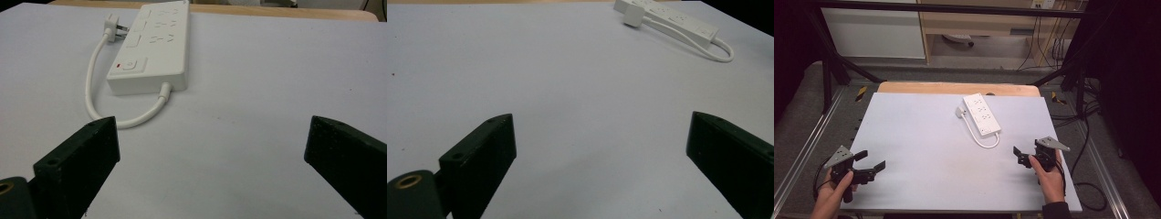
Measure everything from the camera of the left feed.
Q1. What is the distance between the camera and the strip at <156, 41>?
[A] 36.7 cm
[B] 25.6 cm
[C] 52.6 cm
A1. B

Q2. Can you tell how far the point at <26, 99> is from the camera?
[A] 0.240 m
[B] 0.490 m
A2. A

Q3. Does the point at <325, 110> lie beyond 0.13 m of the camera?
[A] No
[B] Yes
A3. B

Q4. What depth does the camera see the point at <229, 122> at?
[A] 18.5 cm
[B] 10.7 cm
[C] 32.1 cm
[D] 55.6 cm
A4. A

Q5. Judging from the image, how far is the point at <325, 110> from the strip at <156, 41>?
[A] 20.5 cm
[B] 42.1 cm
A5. A

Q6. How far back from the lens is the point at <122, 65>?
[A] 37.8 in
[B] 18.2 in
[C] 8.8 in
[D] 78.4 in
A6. C

